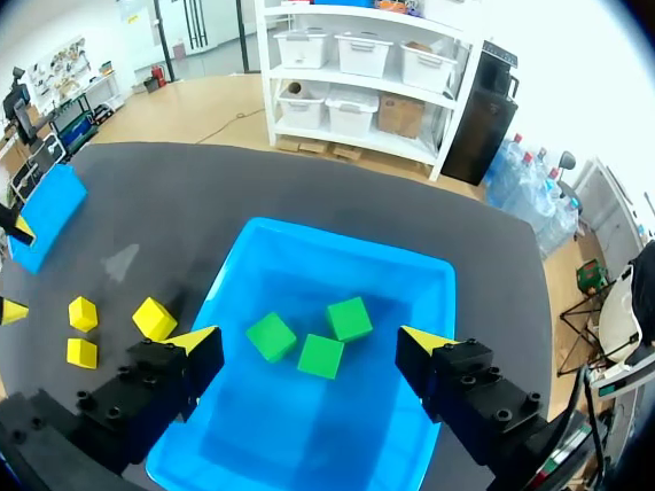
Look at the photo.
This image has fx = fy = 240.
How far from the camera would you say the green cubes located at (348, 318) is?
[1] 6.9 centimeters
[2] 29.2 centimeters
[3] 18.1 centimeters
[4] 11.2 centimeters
[3]

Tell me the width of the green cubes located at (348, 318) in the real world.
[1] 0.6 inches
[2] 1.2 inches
[2]

